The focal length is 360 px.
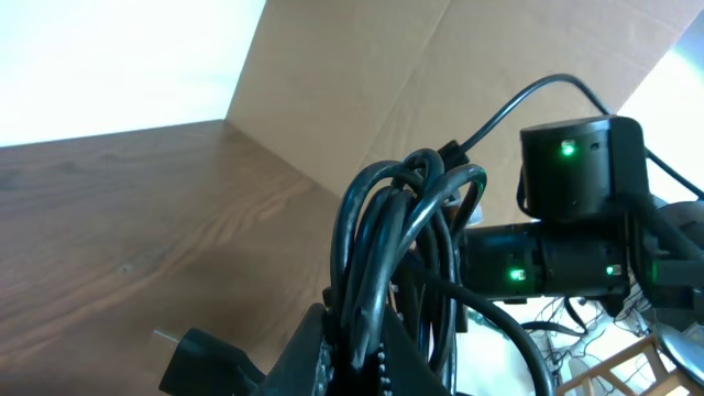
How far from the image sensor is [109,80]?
64.2 cm

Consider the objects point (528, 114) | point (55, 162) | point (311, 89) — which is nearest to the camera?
point (55, 162)

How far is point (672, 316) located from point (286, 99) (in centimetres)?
86.6

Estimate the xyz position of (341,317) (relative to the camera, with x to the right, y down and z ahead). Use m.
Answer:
(-0.003, 0.028, 0.085)

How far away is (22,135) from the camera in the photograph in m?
0.568

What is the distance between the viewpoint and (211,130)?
3.000ft

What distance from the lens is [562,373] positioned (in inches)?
86.62

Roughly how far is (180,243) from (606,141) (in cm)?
56.3

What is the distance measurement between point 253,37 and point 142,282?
0.681 meters

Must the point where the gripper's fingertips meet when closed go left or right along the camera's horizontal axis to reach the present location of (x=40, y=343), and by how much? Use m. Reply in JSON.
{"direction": "left", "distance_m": 0.325}

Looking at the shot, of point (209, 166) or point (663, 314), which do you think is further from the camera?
point (209, 166)

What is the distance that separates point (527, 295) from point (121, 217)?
1.872ft

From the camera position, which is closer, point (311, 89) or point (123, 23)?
point (123, 23)

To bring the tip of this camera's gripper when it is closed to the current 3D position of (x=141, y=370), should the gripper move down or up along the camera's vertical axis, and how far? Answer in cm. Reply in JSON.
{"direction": "down", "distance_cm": 15.6}

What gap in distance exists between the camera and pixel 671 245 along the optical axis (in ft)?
0.690

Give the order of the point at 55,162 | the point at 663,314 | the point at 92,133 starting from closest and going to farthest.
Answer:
the point at 663,314, the point at 55,162, the point at 92,133

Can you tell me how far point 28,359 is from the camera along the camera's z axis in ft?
1.154

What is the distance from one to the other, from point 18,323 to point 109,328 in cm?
8.1

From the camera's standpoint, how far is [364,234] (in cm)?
9.4

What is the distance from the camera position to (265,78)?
0.929 meters

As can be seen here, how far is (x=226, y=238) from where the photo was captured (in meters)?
0.622

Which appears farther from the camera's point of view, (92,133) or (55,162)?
(92,133)

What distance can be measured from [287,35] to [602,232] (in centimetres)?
83.6

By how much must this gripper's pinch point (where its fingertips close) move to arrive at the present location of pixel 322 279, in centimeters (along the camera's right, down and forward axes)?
(-5.7, 11.5, 55.8)

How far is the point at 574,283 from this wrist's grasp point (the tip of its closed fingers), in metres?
0.214

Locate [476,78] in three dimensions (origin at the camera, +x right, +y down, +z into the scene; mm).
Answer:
(263, -257, 765)

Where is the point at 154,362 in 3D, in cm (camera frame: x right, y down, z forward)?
(-22.8, 18.7, 40.3)
